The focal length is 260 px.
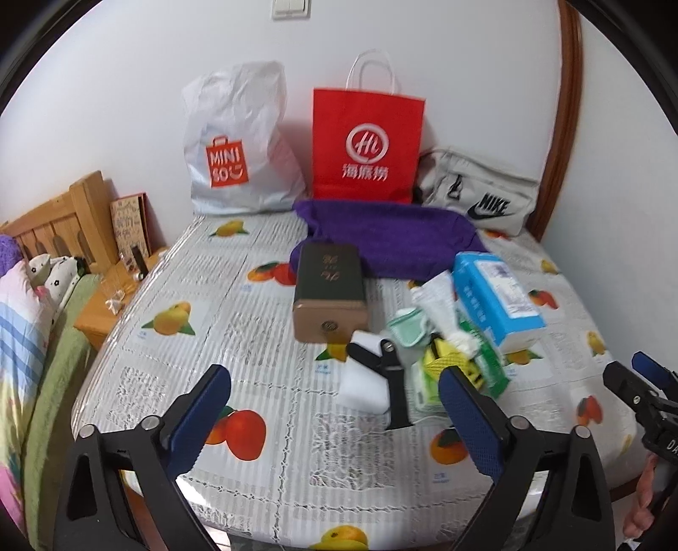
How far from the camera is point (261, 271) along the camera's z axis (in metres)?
0.391

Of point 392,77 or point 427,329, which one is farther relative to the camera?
point 392,77

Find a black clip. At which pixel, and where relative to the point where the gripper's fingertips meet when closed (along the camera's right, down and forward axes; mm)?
(384, 373), offset (47, 41, 107)

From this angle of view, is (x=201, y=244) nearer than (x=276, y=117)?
No

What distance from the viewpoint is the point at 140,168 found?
0.562 meters

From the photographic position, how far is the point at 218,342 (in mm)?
289

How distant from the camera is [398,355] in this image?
257 millimetres

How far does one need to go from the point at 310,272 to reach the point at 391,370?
0.142m

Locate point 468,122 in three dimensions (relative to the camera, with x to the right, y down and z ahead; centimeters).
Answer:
(35.3, -45.4, 50.7)

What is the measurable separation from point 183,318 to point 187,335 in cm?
3.1

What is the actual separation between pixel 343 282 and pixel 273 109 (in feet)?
1.152

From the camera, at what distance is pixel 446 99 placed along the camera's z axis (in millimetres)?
474

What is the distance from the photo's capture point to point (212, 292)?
0.352 m

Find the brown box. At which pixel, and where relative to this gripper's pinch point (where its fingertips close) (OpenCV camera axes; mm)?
(331, 293), offset (-3, -36, 146)

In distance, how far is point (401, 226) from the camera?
51.6 centimetres

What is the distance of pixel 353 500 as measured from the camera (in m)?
0.175

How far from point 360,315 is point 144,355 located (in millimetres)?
274

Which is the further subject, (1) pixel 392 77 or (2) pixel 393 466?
(1) pixel 392 77

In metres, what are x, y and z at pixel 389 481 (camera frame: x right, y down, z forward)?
(0.050, 0.170, 0.189)
